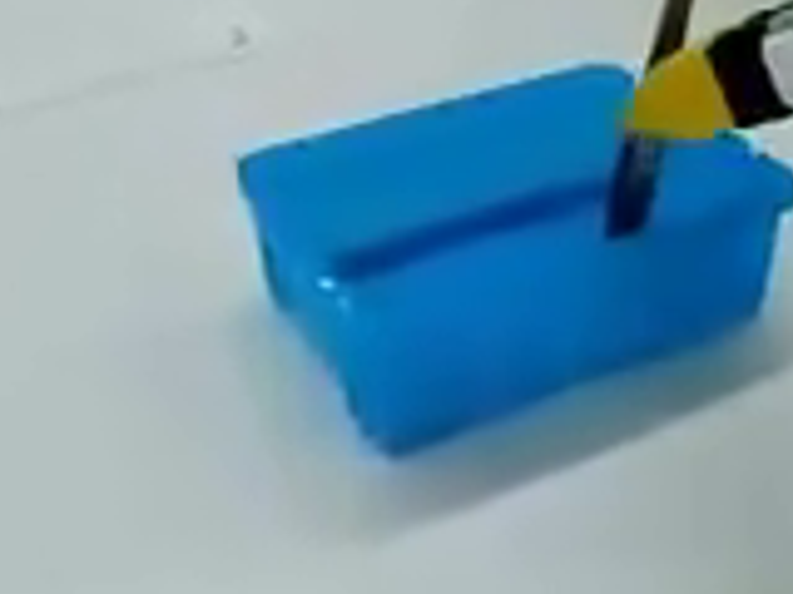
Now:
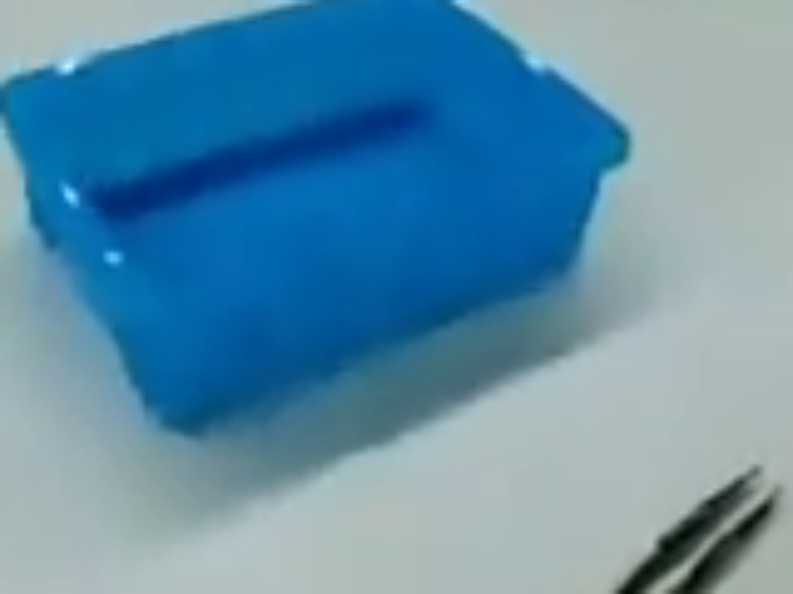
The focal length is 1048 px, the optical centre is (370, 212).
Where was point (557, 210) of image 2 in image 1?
[746, 257]
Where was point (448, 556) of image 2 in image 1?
[635, 561]
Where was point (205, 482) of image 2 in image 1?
[411, 504]
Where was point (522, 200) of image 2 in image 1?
[713, 250]
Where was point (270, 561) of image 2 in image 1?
[470, 564]
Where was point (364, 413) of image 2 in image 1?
[563, 440]
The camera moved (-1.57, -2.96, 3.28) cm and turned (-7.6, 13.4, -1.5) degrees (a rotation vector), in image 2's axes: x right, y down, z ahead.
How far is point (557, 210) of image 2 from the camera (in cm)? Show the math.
In image 1: (746, 257)
Lens distortion: too large to triangulate
Estimated depth ≈ 33.0 cm
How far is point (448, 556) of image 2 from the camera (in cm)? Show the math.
In image 1: (635, 561)
Lens distortion: too large to triangulate
Estimated depth ≈ 26.6 cm
